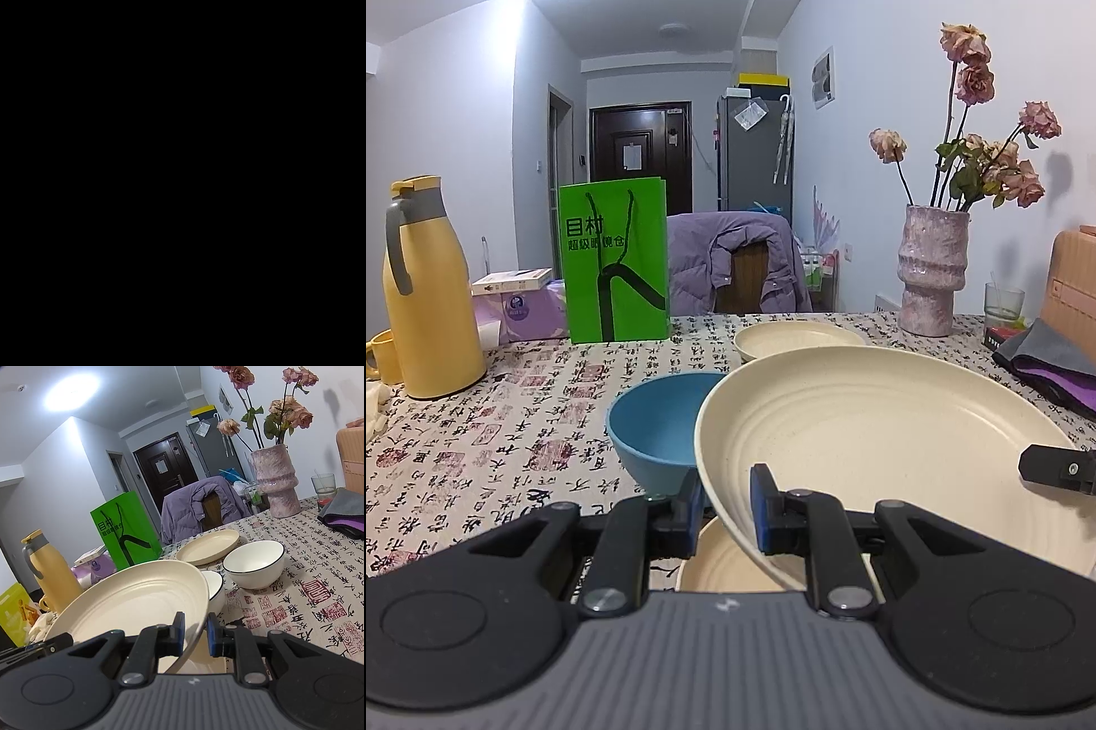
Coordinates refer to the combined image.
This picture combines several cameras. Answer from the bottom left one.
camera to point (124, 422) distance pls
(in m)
Depth: 3.953m.
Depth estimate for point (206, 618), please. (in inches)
Its depth is about 5.1in.
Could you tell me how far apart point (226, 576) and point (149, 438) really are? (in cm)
513.4cm or so.
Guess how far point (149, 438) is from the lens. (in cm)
Somewhere near 466.2cm.
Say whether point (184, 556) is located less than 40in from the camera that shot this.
Yes.
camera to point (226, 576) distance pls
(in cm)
Close to 46.0cm.
